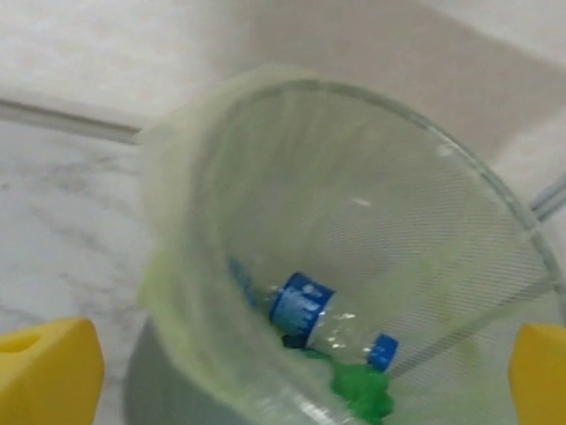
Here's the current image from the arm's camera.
- At what distance from the camera does the bin at (191, 216) appear?
(A) 9.7 inches (B) 14.7 inches
- A
- Who's farther from the camera here, the spot at (168, 377) or the blue-labelled bottle at (305, 305)?
(A) the blue-labelled bottle at (305, 305) (B) the spot at (168, 377)
- A
- Quick one: depth of the spot at (276, 22)?
(A) 9.5 inches (B) 22.1 inches (C) 14.5 inches (D) 33.6 inches
- B
- Identify the one closer to the camera: the spot at (22, 173) or the spot at (201, 294).
(A) the spot at (22, 173) (B) the spot at (201, 294)
- B
- depth check: the spot at (215, 43) beyond the spot at (509, 278)?
(A) Yes (B) No
- A
- Has the spot at (446, 3) got more than 50 inches of space between it and the camera?
(A) No (B) Yes
- A
- how far the bin at (191, 216) from the blue-labelled bottle at (305, 305)
(A) 9.8 inches (B) 19.1 inches
- A
- Could you tell me how far apart the spot at (201, 294) and the spot at (168, 377) really are?
(A) 11.0 inches (B) 7.7 inches (C) 5.4 inches
- C
